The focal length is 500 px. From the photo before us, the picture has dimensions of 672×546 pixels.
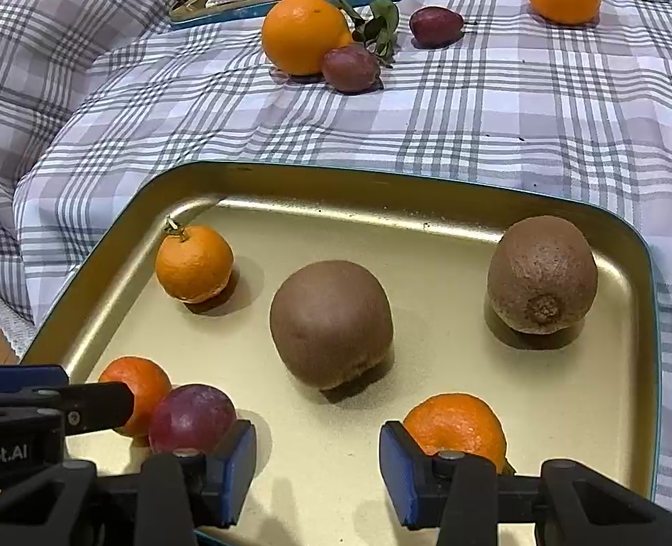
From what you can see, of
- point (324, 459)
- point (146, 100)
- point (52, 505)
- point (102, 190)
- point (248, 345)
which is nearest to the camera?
point (52, 505)

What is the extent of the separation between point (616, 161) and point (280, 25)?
0.26 meters

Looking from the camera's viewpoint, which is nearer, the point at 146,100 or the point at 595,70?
the point at 595,70

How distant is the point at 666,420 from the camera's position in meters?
0.20

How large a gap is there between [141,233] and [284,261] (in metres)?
0.10

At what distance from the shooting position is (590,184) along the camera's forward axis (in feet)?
0.83

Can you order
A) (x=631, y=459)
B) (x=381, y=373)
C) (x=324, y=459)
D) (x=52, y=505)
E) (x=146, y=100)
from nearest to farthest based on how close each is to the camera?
(x=52, y=505), (x=631, y=459), (x=324, y=459), (x=381, y=373), (x=146, y=100)

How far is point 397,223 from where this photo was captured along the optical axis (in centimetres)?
29.4

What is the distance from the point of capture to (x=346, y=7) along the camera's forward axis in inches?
14.61

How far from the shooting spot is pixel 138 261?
0.32m

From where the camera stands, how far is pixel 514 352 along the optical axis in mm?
231

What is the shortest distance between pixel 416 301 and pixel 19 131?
466 millimetres

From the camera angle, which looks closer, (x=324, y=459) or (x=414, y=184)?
(x=324, y=459)

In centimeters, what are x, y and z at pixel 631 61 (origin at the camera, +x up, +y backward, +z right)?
(17.0, -32.0, 23.1)

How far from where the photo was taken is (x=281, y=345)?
0.22 m

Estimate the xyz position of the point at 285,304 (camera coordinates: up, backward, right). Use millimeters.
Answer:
(-13, -216, -22)

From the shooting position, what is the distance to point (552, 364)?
22.2cm

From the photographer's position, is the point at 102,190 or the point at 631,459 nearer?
the point at 631,459

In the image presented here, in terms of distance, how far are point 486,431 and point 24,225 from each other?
0.42 meters

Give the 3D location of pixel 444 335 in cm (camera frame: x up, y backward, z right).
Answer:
(-3.1, -24.6, 5.4)

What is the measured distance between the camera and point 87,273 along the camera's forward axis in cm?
27.8

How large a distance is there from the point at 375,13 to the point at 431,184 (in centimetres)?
20.5

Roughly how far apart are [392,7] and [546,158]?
0.19 metres
